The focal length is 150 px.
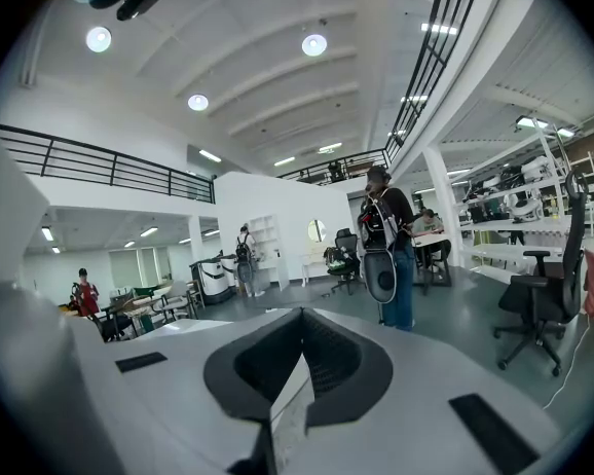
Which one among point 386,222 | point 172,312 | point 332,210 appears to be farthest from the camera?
point 332,210

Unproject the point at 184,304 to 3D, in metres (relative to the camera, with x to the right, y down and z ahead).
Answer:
(-1.877, 1.117, 2.184)

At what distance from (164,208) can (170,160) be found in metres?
1.52

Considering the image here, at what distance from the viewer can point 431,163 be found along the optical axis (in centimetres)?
222.3

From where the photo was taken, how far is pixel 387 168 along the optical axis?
4629 mm

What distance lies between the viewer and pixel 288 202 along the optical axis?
3941 millimetres

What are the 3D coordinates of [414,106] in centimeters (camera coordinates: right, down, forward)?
(250.4, -284.1, 221.8)

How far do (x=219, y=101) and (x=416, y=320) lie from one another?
280.52 inches

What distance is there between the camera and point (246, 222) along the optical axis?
427.6 centimetres

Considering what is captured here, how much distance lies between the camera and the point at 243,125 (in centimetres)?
514.2

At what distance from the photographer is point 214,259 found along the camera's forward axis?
11.425 feet

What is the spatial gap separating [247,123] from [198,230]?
438.6 centimetres

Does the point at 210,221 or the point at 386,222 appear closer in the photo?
the point at 386,222

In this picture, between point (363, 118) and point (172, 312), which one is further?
point (363, 118)

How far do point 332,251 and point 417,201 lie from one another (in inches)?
222.66

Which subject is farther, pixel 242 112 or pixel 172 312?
pixel 242 112

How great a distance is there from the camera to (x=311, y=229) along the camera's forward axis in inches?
150.76

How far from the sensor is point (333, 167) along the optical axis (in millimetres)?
5248

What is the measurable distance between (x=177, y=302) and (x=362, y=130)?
8488mm

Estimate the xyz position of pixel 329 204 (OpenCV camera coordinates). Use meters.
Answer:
(0.786, -0.816, 3.694)

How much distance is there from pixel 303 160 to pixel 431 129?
6932 millimetres

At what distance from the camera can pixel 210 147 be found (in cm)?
470.8

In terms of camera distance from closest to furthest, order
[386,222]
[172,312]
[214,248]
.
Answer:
[386,222] < [172,312] < [214,248]
